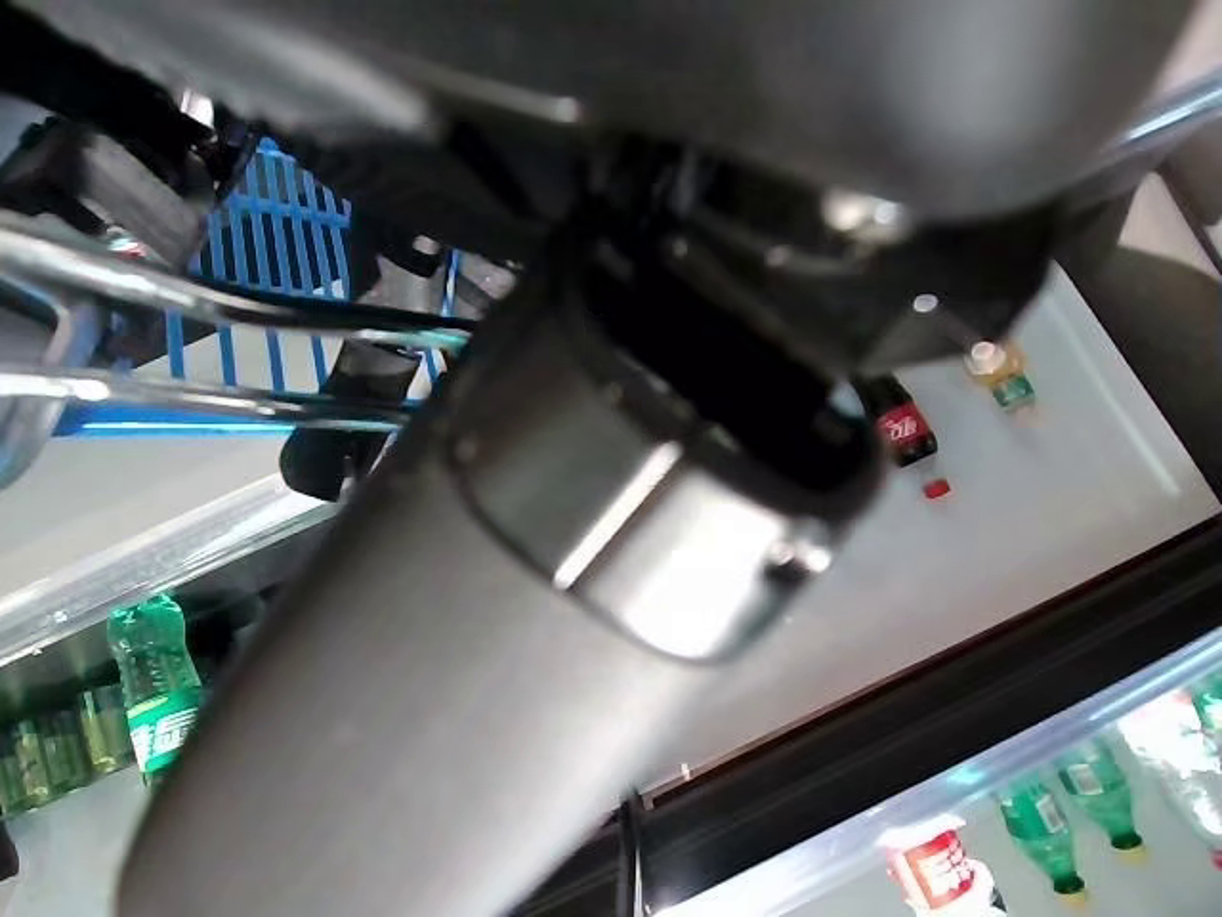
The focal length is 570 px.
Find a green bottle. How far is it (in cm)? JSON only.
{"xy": [1037, 826], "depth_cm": 56.3}
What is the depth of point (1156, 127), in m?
0.508
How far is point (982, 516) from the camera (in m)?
0.692
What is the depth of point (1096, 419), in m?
0.710
